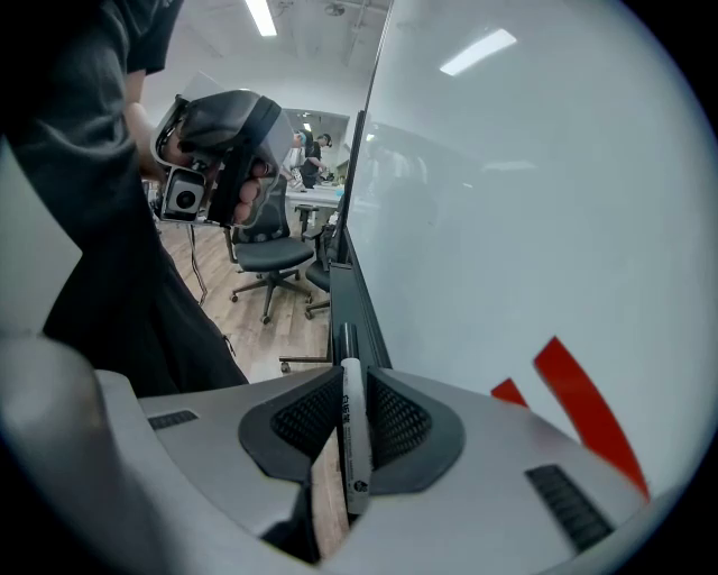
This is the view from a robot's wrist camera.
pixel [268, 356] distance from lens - 93.7 centimeters
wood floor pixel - [251, 327]
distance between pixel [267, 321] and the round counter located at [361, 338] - not in this picture
